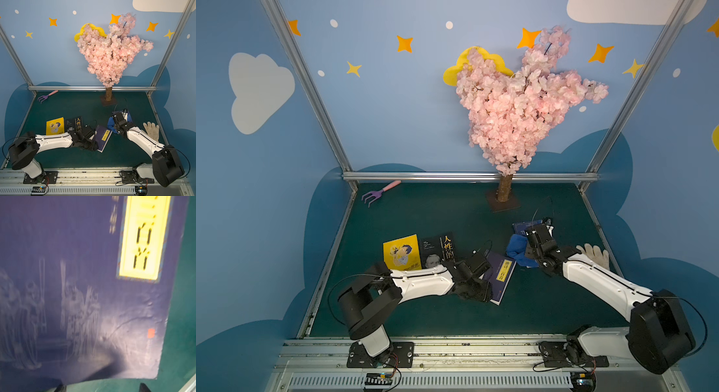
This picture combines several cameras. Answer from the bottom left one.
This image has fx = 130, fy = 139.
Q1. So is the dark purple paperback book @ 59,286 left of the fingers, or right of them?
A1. Left

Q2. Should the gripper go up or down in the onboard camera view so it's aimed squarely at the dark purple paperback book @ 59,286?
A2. Up

